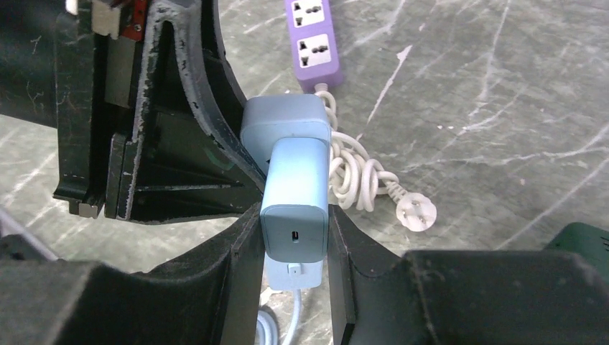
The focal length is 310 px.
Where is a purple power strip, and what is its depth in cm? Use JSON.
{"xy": [309, 17], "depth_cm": 34.3}
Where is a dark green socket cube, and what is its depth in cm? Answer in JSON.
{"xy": [582, 238], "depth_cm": 23.8}
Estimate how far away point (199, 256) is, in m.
0.083
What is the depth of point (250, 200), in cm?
16.5
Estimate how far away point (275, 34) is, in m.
0.383
